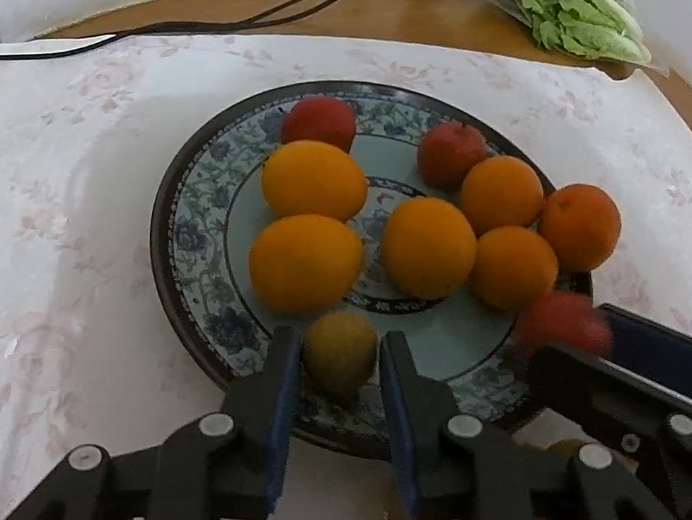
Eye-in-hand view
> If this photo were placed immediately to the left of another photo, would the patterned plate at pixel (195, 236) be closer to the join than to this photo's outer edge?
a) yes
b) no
b
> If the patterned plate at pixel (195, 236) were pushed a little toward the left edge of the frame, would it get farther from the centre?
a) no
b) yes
b
